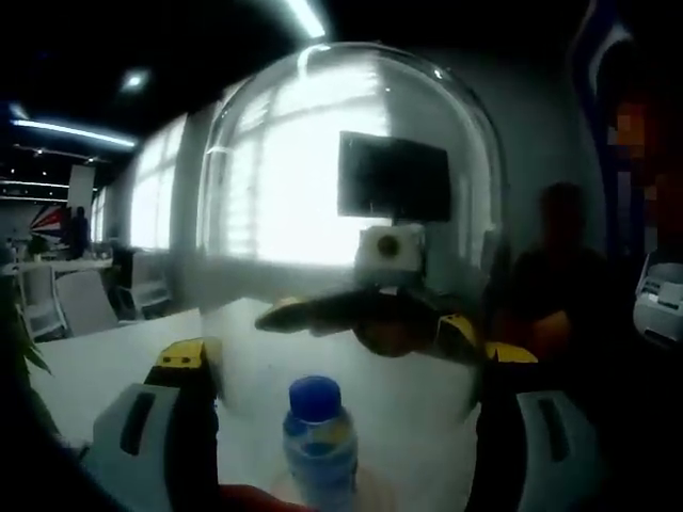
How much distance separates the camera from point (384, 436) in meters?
0.288

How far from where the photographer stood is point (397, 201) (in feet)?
3.396

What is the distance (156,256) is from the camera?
201.1cm

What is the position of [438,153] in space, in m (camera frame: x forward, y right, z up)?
(1.089, 0.493, 0.524)

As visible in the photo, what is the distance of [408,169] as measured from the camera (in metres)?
1.045

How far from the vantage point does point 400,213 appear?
1.041 metres

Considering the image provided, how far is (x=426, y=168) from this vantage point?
1071mm

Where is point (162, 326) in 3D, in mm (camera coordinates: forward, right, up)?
(617, -718, -303)

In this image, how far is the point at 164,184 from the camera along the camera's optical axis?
6.757 feet

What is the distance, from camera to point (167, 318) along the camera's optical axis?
0.707 metres

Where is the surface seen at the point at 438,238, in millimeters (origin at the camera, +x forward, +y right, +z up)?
(1190, 502, 58)

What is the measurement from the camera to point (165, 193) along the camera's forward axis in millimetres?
2042
